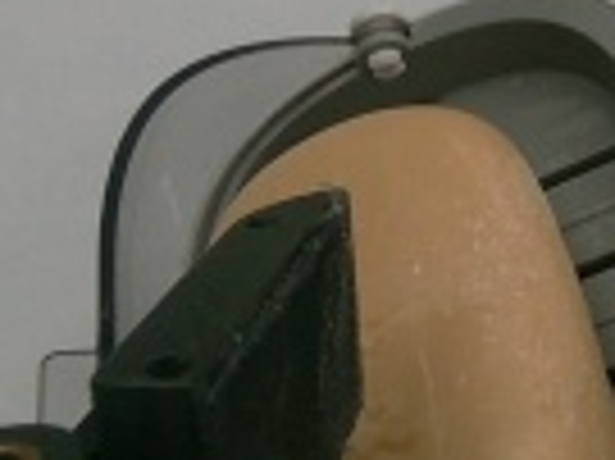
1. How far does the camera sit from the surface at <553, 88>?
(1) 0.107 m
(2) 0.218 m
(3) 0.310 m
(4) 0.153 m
4
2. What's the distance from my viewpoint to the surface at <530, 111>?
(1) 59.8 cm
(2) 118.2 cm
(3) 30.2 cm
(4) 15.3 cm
4
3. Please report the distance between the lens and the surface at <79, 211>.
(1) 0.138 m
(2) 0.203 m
2
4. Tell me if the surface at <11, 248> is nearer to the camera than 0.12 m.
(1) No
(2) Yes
1
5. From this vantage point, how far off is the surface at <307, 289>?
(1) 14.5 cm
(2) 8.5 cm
2
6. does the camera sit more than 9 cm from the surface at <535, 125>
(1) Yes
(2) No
1
